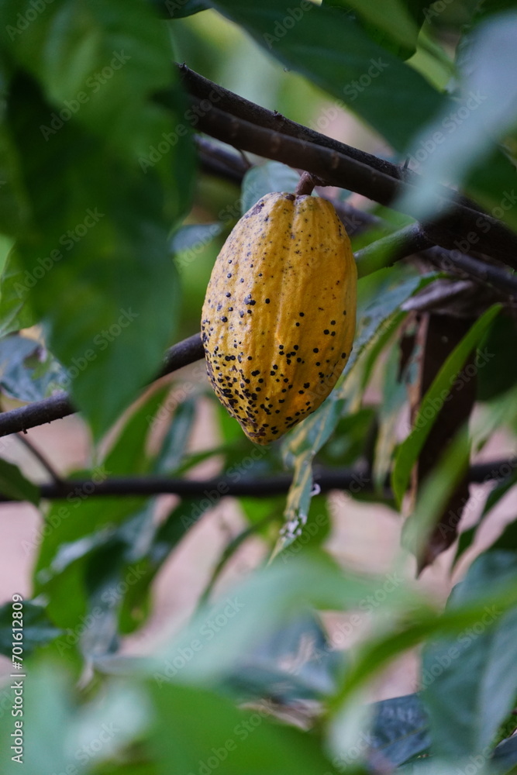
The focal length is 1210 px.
length estimate for the yellow cacao pod (meters): 0.138
grip width for the yellow cacao pod (meters): 0.083
farther item, the blurred green leaf at [263, 612] vs the yellow cacao pod: yellow cacao pod
